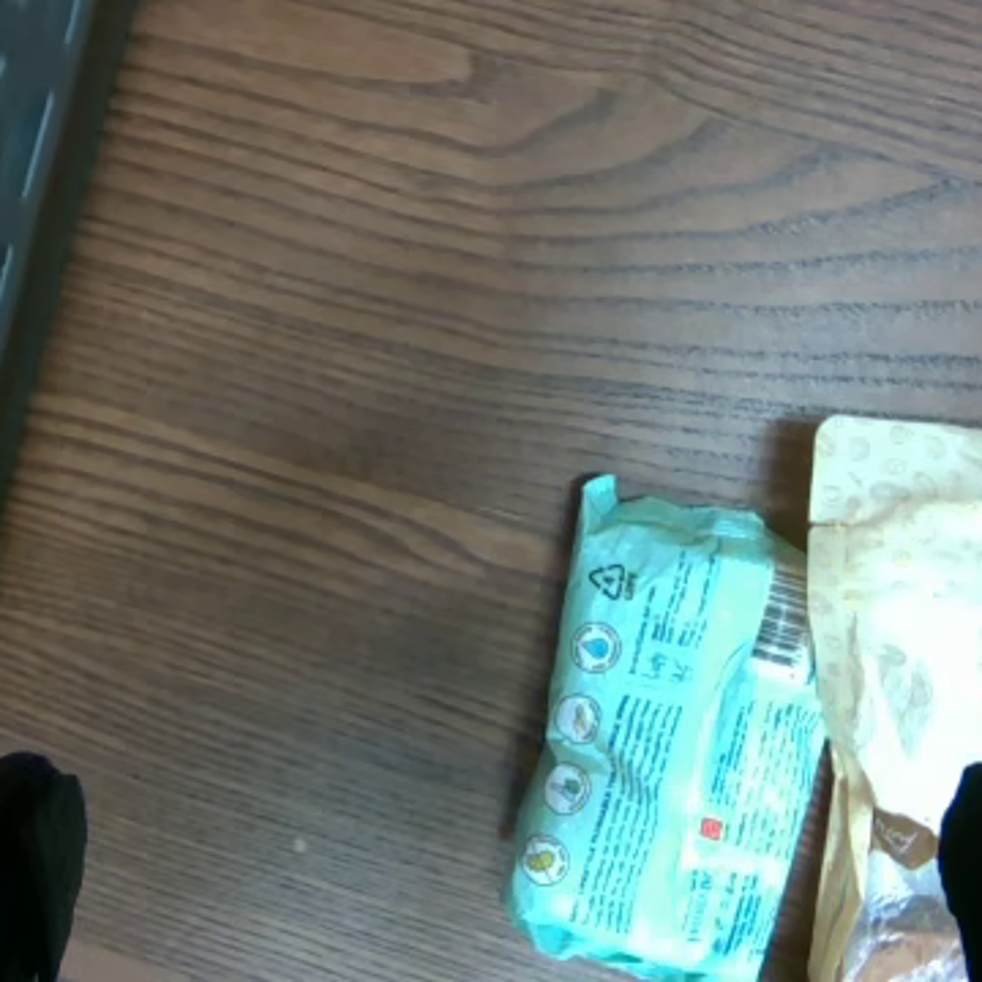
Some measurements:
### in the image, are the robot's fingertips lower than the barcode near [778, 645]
Yes.

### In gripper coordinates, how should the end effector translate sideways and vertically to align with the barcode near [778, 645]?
It's 7.2 cm to the right and 6.3 cm down in the gripper's frame.

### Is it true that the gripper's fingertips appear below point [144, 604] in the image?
Yes.

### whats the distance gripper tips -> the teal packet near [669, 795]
14.5 cm in a straight line.

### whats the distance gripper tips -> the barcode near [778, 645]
15.0 cm in a straight line.

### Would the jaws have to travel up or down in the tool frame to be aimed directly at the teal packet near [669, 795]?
The gripper should go down.

